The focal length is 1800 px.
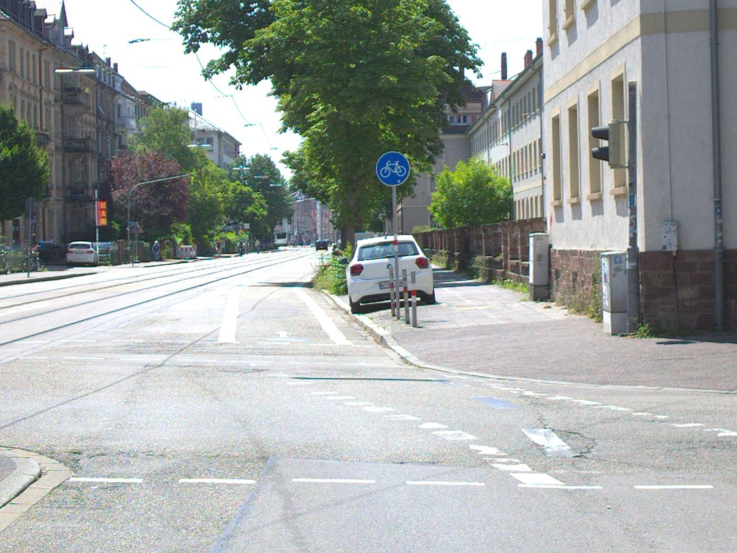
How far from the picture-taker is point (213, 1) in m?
61.2

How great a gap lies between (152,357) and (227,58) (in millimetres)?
43575

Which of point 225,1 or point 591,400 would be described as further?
point 225,1

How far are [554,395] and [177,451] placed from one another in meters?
6.07

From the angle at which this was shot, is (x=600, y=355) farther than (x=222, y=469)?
Yes

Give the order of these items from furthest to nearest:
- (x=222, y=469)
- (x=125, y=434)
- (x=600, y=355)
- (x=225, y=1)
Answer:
(x=225, y=1)
(x=600, y=355)
(x=125, y=434)
(x=222, y=469)

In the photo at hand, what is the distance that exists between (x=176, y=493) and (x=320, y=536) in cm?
174

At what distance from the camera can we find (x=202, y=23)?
6078 cm

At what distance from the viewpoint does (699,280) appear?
2313 centimetres

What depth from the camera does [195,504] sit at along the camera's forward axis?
1030cm

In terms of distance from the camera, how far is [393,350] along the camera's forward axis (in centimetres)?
2539

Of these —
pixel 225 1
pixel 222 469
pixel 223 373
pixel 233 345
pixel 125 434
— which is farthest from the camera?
pixel 225 1

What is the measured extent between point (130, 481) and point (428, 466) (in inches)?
82.5

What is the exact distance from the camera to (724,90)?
2296 centimetres

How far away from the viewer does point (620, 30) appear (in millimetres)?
26493

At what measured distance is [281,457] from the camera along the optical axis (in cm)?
1243

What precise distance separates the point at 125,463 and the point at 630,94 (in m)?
15.6

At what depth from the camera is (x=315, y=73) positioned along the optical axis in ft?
207

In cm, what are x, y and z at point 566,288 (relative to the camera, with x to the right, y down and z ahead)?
(380, 23, 3462)

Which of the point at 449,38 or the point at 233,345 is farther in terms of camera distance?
the point at 449,38

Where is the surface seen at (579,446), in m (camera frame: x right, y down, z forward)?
(1.55, 1.24, 13.31)

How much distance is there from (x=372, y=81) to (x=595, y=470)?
39.3m

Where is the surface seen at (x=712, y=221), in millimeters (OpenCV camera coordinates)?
(4392, -688, 23078)
